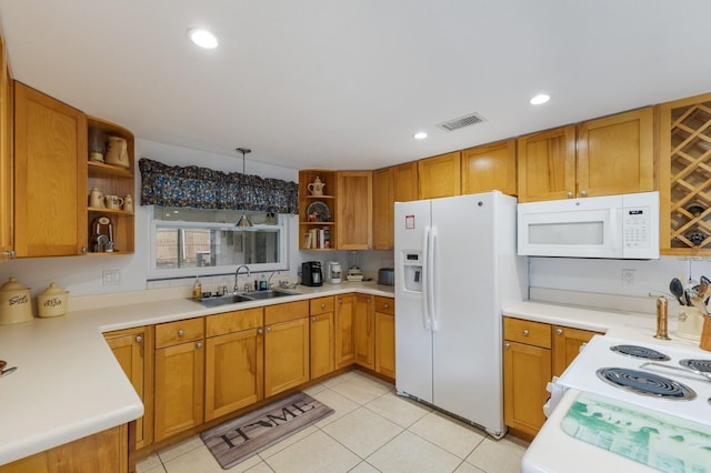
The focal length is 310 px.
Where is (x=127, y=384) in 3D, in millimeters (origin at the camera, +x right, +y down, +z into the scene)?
(-815, 530, 1117)

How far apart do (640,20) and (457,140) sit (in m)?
1.42

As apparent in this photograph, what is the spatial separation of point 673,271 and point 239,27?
2.89 meters

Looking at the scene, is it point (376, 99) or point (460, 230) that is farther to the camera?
point (460, 230)

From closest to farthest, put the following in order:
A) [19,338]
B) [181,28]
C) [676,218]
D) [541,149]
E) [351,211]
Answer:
[181,28] < [19,338] < [676,218] < [541,149] < [351,211]

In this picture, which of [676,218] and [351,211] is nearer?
[676,218]

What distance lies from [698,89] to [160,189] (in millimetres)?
3578

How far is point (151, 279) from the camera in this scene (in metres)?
2.58

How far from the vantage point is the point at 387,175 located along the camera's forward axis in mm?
3441

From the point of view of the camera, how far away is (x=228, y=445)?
2131 millimetres

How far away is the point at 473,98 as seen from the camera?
1.85 m

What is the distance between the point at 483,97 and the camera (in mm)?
1837

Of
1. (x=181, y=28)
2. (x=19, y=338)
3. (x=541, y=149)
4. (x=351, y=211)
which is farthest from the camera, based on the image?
(x=351, y=211)

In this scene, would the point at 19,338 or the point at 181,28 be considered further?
the point at 19,338

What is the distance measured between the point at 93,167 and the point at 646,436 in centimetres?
297

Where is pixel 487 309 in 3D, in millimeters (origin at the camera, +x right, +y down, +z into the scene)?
(936, 518, 2225)

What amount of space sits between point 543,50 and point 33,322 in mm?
3134

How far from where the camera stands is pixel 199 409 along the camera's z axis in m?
2.21

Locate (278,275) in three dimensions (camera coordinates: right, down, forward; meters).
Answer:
(-0.84, 0.43, 3.42)

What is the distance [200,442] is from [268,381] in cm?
59

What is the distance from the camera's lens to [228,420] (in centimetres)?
243

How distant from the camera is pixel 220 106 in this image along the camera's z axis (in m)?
1.92

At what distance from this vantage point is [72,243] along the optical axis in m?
1.90
